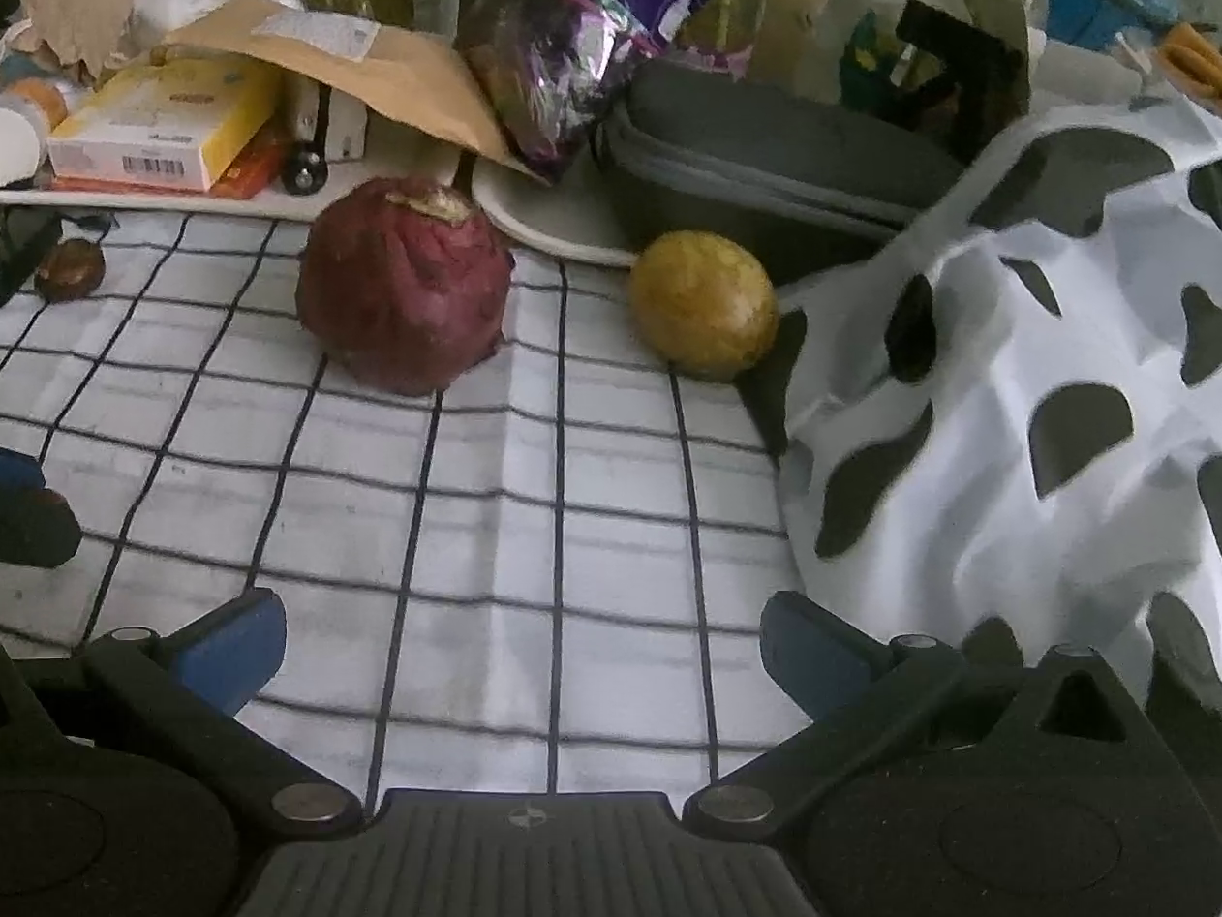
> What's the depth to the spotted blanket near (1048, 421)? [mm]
Approximately 198mm.
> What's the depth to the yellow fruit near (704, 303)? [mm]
Approximately 269mm.
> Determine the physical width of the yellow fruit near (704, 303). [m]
0.063m, roughly.
